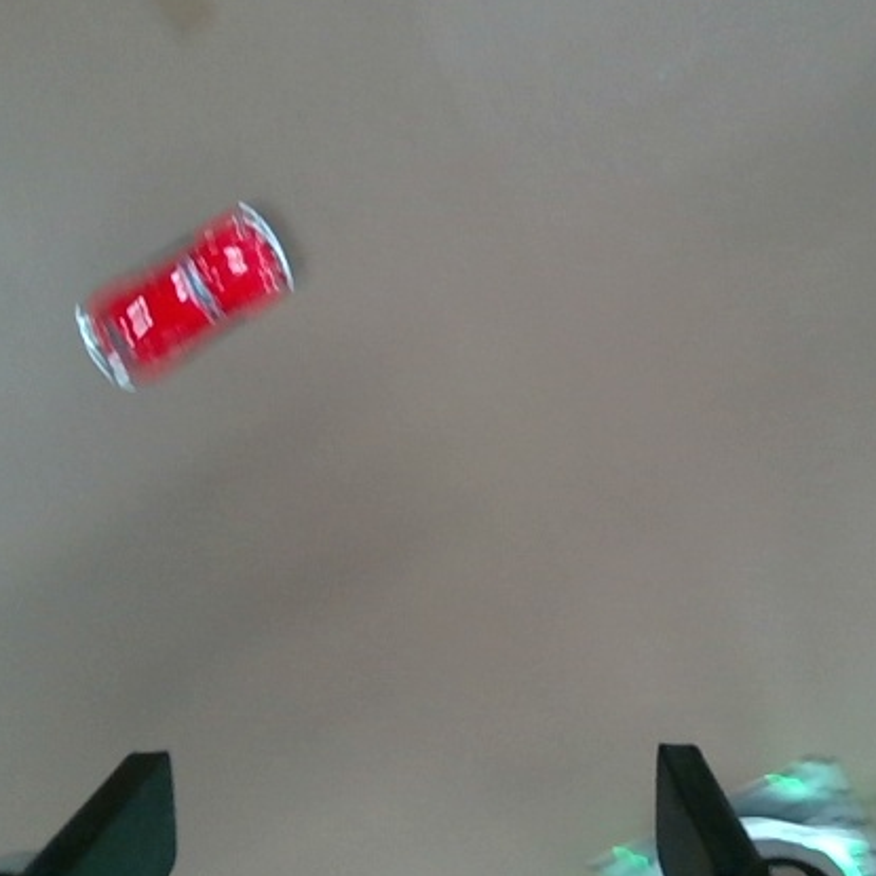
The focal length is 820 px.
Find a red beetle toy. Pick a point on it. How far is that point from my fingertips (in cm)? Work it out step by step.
Where the fingertips would meet: at (419, 763), depth ≈ 16.4 cm
Red beetle toy: at (184, 294), depth ≈ 43.8 cm
Ahead = object depth − fingertip depth = 43.8 − 16.4 = 27.4 cm
Right of the fingertips ≈ -14.3 cm
Down from the fingertips ≈ -14.8 cm
Distance = √(ahead² + right² + down²) = √(27.4² + (-14.3)² + (-14.8)²) = 34.3 cm
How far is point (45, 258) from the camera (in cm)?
42.4
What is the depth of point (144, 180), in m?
0.416
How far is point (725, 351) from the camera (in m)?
0.483
